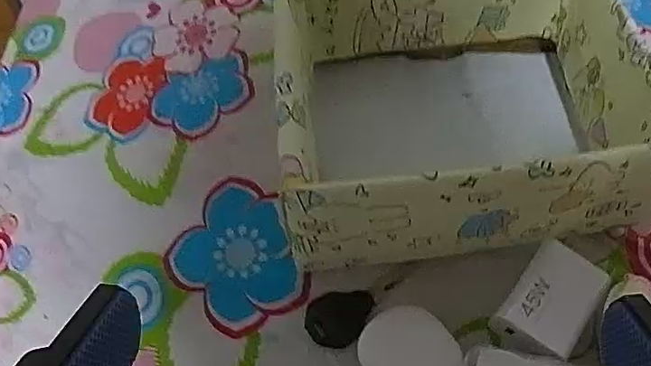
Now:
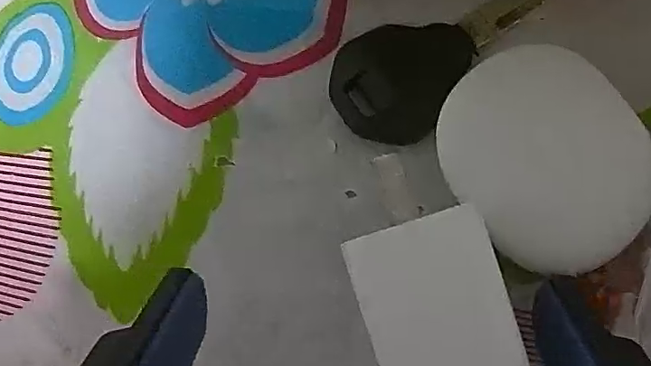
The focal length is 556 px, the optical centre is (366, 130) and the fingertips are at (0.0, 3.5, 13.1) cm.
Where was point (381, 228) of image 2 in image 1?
out of view
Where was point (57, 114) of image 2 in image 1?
[159, 328]
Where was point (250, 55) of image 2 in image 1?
[264, 304]
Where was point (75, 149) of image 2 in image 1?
[172, 347]
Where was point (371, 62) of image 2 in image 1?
[324, 314]
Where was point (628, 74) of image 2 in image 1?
[453, 308]
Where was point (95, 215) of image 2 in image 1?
out of view
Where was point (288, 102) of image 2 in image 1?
[284, 328]
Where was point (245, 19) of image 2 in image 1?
[261, 286]
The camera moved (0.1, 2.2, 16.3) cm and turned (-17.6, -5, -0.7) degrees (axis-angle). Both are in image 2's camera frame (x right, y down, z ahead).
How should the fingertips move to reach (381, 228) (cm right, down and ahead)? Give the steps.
In image 1: out of view, so can't triangulate
Depth ≈ 13.2 cm
Right of the camera = (x − centre x) × depth ÷ focal length = (381 − 366) × 13.2 ÷ 556 = 0.4 cm
Down from the camera = (y − centre y) × depth ÷ focal length = (228 − 130) × 13.2 ÷ 556 = 2.3 cm
Offset = (right, down, depth) − fingertips = (0.4, 2.3, 13.2) − (0.0, 3.5, 13.1) = (0.4, -1.2, 0.1) cm
Is that point where the fingertips would close? maybe
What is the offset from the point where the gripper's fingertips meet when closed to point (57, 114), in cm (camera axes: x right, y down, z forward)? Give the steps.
In image 1: (159, 328)
Lens distortion: significant, but it mostly cancels in the depth
Without the rotation = (159, 328) rotated by (17.6, 5, 0.7) degrees = (222, 145)
Shift in x = 222 − 57 = 165 px
Pixels from centre = 222 − 366 = -144 px
Depth = (focal length × move right − pixels from centre × move ahead) ÷ shift = (556 × 0.1 − (-144) × 16.3) ÷ 165 = (55.6 − (-2347.2)) ÷ 165 = 2402.8 ÷ 165 = 14.6 cm
Right of the camera ≈ -9.1 cm
Down from the camera ≈ -0.5 cm
Offset = (right, down, depth) − fingertips = (-9.1, -0.5, 14.6) − (0.0, 3.5, 13.1) = (-9.1, -4.0, 1.5) cm
Is that point where the fingertips would close? no
